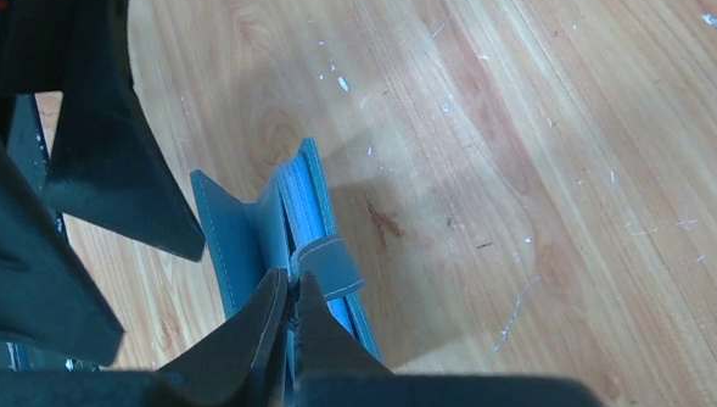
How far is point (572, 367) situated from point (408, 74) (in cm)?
14.5

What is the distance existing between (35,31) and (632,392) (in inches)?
10.24

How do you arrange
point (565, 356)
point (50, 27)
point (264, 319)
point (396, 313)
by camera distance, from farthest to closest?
point (396, 313), point (565, 356), point (50, 27), point (264, 319)

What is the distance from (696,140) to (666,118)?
0.52 inches

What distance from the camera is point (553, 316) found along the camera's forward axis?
21.8 cm

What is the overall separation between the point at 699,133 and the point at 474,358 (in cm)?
12.3

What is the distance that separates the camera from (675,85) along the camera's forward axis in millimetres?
211

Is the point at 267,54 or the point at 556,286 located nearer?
the point at 556,286

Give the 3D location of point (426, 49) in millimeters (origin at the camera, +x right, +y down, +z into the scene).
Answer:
(31, -72, 251)

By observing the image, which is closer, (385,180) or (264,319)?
(264,319)

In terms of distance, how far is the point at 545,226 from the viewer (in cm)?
22.3

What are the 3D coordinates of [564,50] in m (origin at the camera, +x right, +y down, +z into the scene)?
(0.085, -0.064, 0.228)

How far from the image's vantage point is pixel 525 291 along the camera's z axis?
22.3 centimetres

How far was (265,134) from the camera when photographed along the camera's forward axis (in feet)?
0.916

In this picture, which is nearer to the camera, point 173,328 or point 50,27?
point 50,27

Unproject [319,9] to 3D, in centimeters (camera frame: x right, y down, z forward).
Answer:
(-2.1, -10.2, 27.5)

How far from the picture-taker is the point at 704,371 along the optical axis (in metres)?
0.197

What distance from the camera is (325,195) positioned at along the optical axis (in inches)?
7.88

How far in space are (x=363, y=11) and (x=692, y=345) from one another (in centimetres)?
20.1

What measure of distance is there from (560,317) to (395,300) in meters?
0.069

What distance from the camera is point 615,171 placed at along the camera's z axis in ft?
0.707

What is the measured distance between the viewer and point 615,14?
0.222m

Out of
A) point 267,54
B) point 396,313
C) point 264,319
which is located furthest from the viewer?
point 267,54
